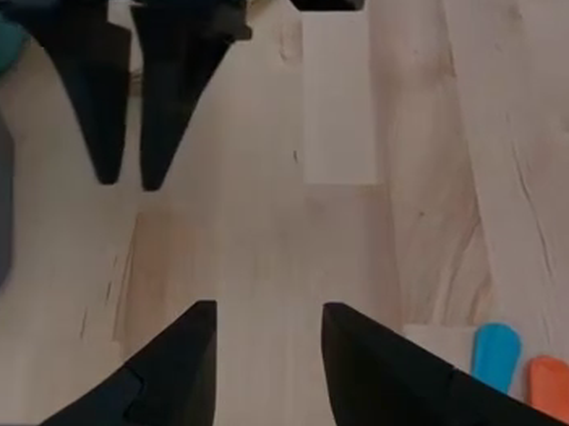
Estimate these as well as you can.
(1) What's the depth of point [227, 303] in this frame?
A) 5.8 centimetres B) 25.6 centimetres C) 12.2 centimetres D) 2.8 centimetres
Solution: B
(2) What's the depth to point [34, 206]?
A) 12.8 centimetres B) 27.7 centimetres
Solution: B
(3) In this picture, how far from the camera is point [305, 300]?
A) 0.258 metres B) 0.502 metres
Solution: A
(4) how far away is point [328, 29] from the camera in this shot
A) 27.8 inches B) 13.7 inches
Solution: B
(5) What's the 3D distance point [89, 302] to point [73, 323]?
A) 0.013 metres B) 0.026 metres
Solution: A
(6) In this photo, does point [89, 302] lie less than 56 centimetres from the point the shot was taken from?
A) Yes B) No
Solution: A
